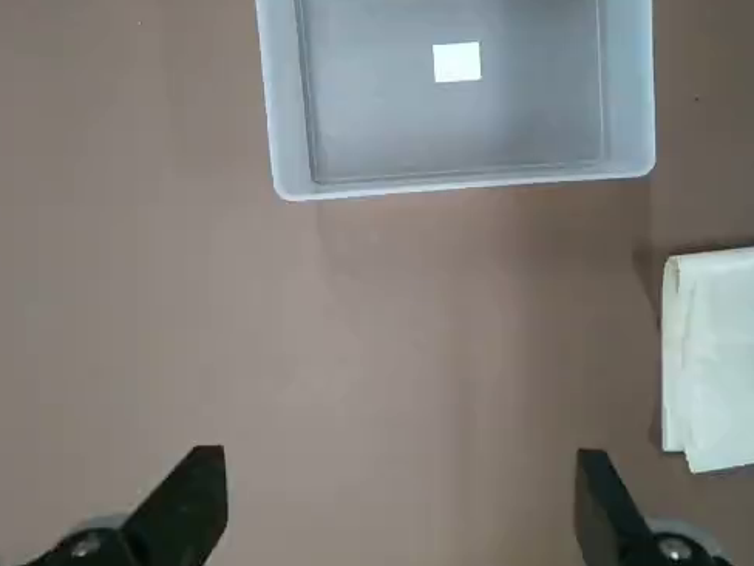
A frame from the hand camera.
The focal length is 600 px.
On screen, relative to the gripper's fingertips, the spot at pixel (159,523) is lower.
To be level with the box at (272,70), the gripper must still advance 0.38 m.
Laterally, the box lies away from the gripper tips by 0.14 m left.
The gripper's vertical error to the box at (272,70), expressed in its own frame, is 0.17 m up.
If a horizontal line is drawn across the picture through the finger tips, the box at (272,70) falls above it.
